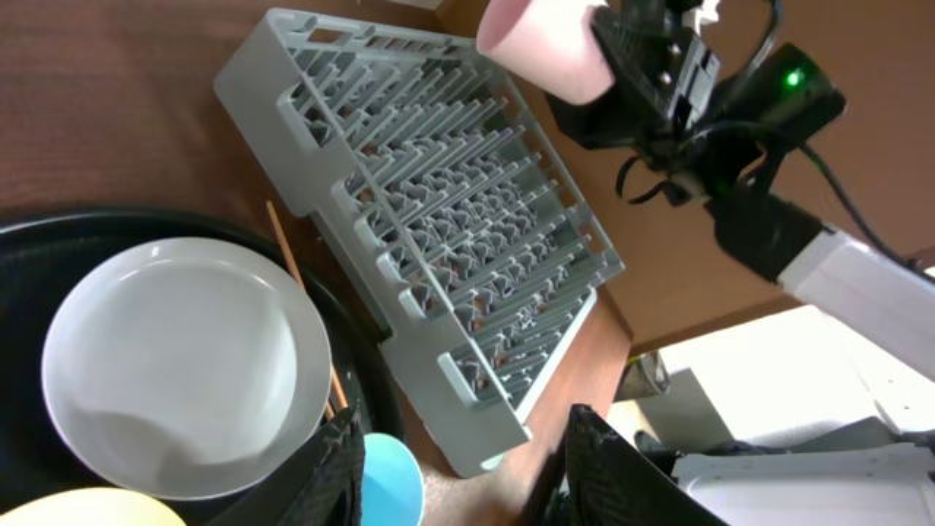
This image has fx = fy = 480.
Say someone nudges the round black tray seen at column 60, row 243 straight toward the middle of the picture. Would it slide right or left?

right

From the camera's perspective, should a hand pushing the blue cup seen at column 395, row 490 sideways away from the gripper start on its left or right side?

right

